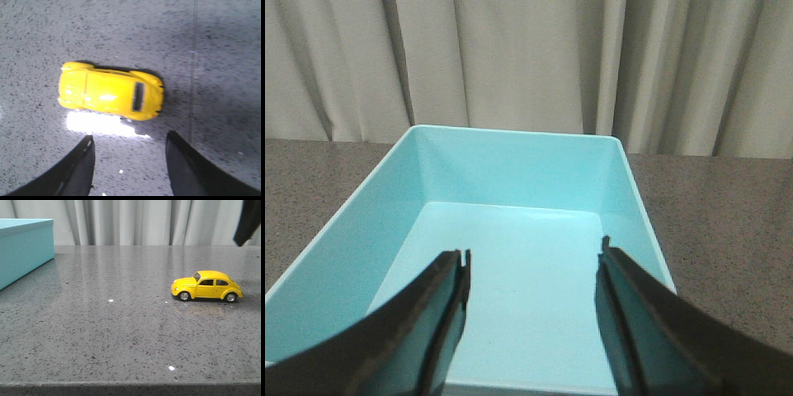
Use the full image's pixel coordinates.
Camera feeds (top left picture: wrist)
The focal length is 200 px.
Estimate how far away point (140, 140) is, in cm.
21.2
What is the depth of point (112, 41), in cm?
21.6
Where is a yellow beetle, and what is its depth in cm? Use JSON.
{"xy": [111, 91], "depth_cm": 18.0}
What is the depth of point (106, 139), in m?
0.218
